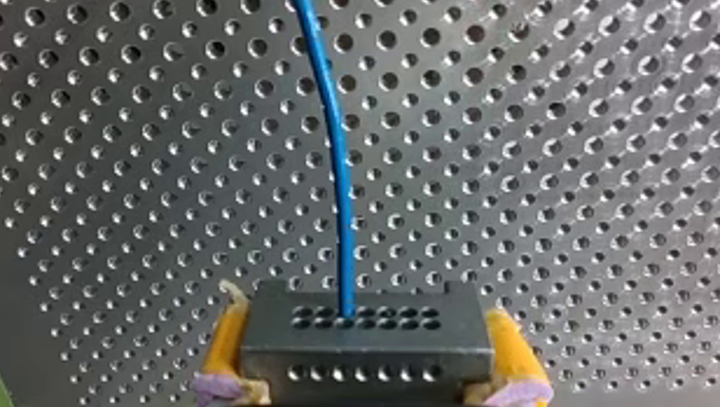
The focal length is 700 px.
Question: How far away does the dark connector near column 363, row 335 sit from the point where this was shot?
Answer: Roughly 11.7 centimetres

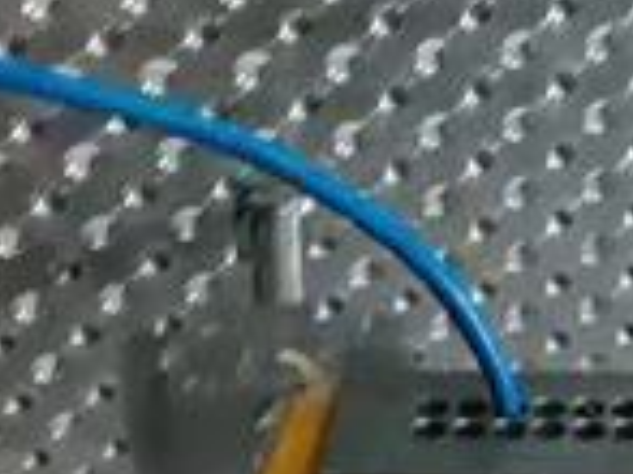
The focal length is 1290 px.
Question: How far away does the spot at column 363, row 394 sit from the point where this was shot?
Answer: Roughly 12.4 centimetres

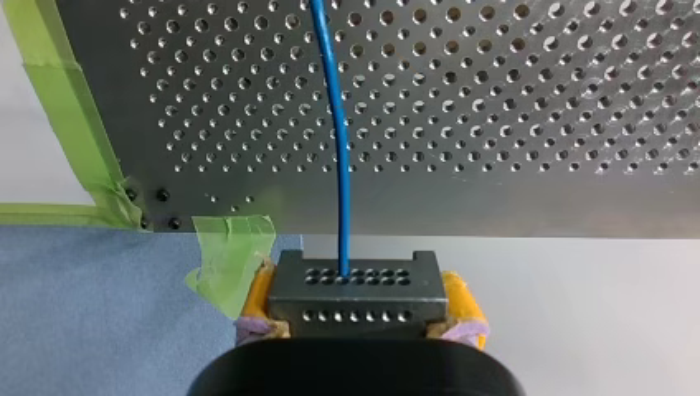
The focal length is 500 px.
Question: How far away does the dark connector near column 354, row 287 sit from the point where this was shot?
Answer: Roughly 11.7 centimetres

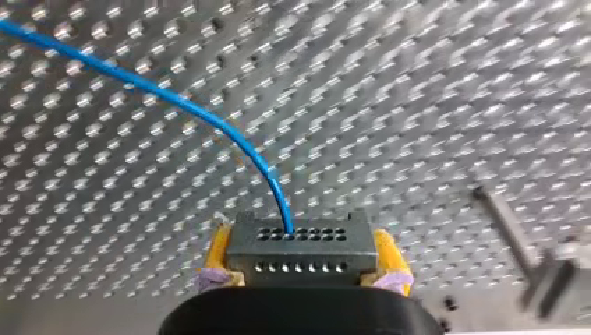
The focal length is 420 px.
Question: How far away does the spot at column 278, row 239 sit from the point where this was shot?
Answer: Roughly 12.1 centimetres

